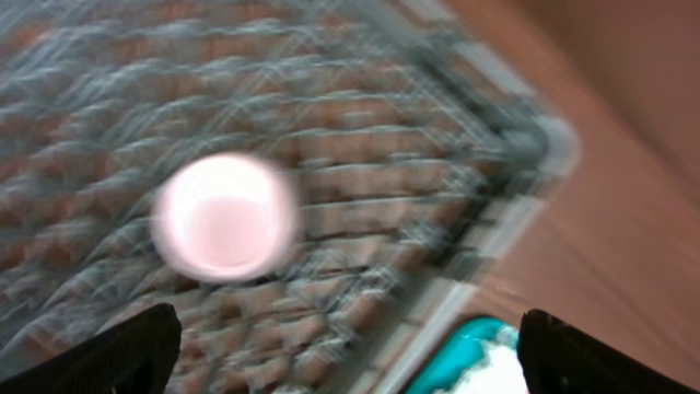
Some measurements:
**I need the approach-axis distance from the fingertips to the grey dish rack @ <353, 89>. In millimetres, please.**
About 322 mm

